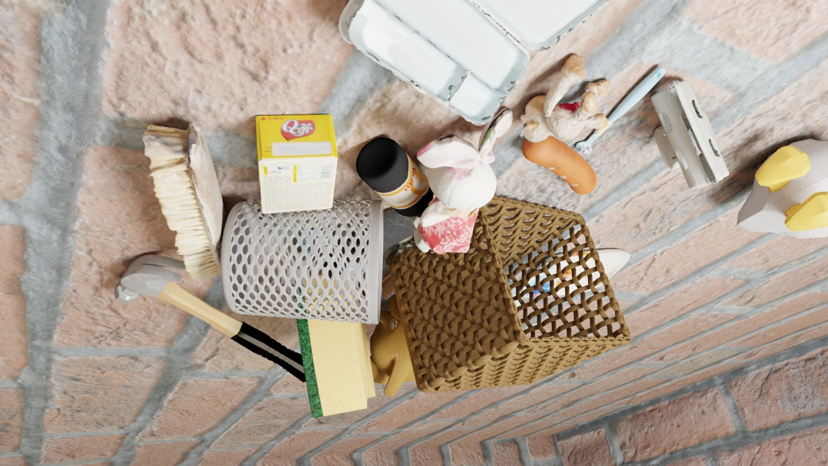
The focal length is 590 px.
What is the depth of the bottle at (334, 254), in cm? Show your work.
Edge pixels: (292, 250), (367, 250)
Physical size across the view ≈ 11.4 cm
Apparent size = 367 - 292 = 75 px
Distance from the camera = focal length * physical size / apparent size = 590 * 11.4 / 75 = 89.7 cm
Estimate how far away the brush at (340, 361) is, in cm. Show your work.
Edge pixels: (331, 320), (344, 412)
Physical size across the view ≈ 14.6 cm
Apparent size = sqrt((344 - 331)^2 + (412 - 320)^2) = 93 px
Distance from the camera = focal length * physical size / apparent size = 590 * 14.6 / 93 = 92.6 cm
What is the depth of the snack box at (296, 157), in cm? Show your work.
Edge pixels: (298, 114), (298, 211)
Physical size across the view ≈ 10.9 cm
Apparent size = 211 - 114 = 97 px
Distance from the camera = focal length * physical size / apparent size = 590 * 10.9 / 97 = 66.3 cm
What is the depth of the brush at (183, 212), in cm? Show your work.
Edge pixels: (167, 126), (207, 277)
Physical size across the view ≈ 18.2 cm
Apparent size = sqrt((207 - 167)^2 + (277 - 126)^2) = 156 px
Distance from the camera = focal length * physical size / apparent size = 590 * 18.2 / 156 = 68.8 cm
